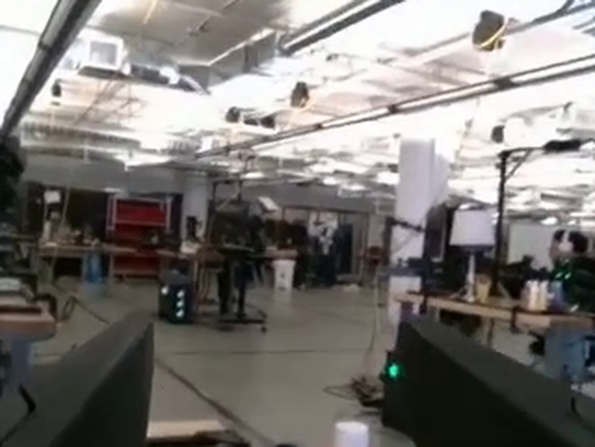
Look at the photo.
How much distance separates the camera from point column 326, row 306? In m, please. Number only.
6.24
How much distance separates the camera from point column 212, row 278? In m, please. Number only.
6.22
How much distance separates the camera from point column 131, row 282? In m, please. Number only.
5.88
